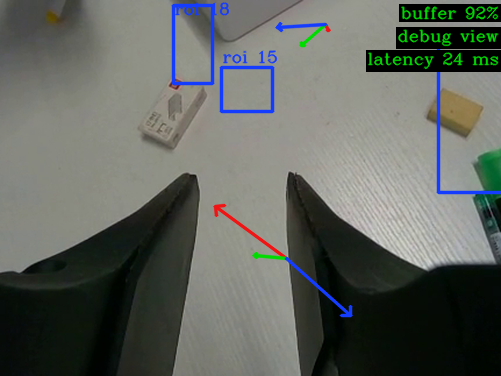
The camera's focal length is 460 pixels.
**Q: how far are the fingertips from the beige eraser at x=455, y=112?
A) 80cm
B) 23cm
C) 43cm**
B) 23cm

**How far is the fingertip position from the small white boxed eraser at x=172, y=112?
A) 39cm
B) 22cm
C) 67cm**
B) 22cm

